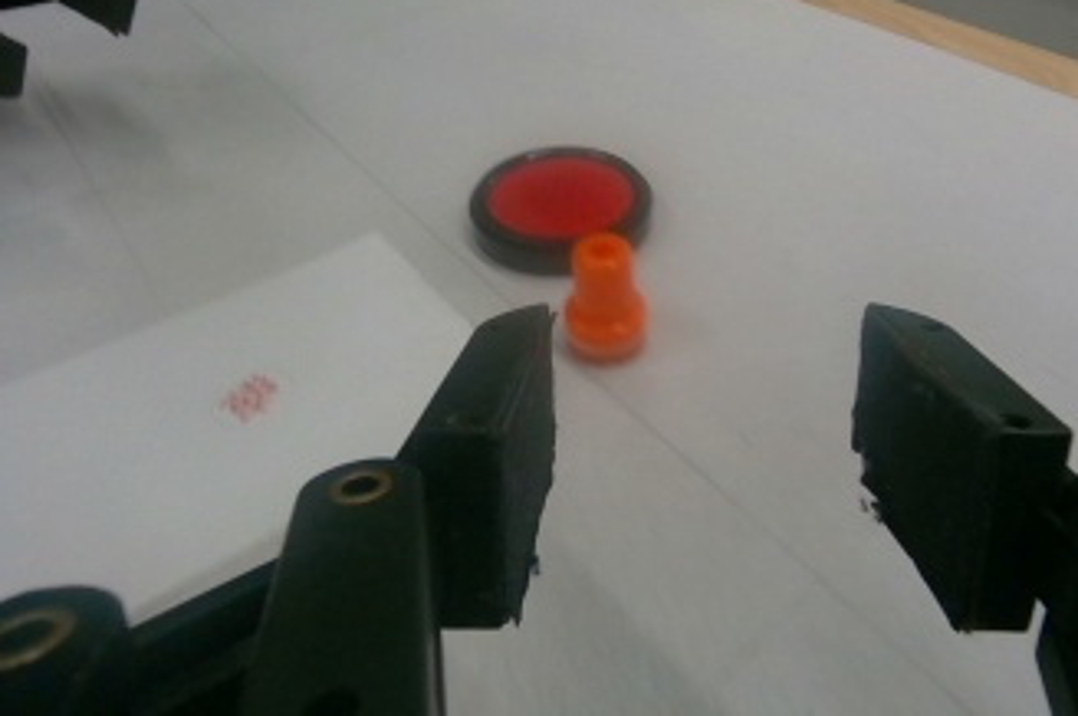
**How wide do my fingers need to spread to hold the stamp at pixel (603, 303)? I need it in centimetres. Return JSON.**
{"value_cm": 2.4}

**How far does the stamp at pixel (603, 303) lie from the point of view of this shot? I need it in centimetres. Return JSON.**
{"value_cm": 21.8}

**How big is the stamp at pixel (603, 303) along its longest side? I need it in centimetres. Return JSON.**
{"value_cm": 4.1}

